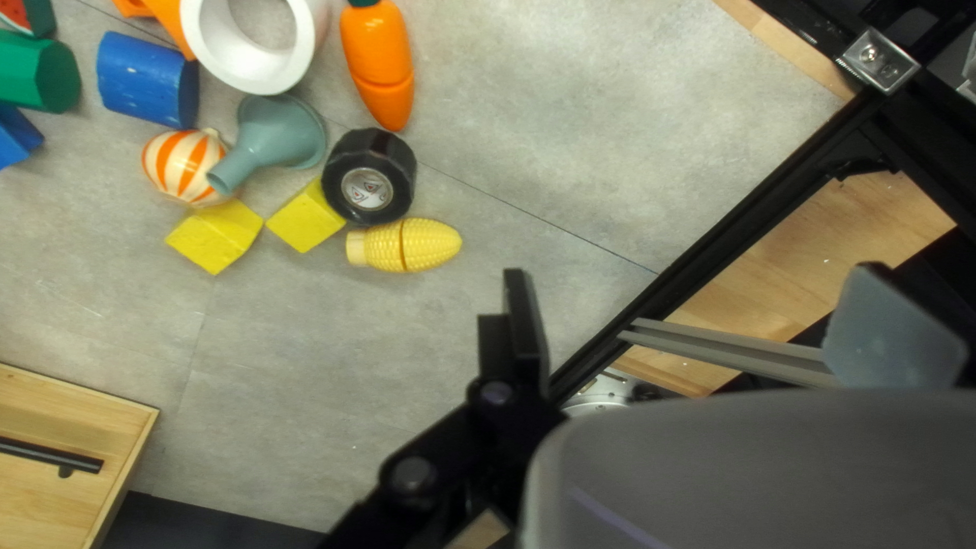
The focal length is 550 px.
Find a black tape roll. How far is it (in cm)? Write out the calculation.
Location: (371, 166)
Edges: (326, 162), (413, 191)
Size in the image = sqrt((413 - 326)**2 + (191 - 162)**2) = 92 px
Real size ~ 5.3 cm
Depth = focal length * real size / size in the image = 550 * 5.3 / 92 = 31.7 cm
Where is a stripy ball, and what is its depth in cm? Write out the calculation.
Location: (181, 153)
Edges: (181, 130), (189, 205)
Size in the image = sqrt((189 - 181)**2 + (205 - 130)**2) = 75 px
Real size ~ 4.3 cm
Depth = focal length * real size / size in the image = 550 * 4.3 / 75 = 31.5 cm
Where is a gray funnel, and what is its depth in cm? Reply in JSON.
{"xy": [279, 122], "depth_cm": 31.9}
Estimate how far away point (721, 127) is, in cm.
33.3
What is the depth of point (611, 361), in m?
0.467
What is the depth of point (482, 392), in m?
0.106
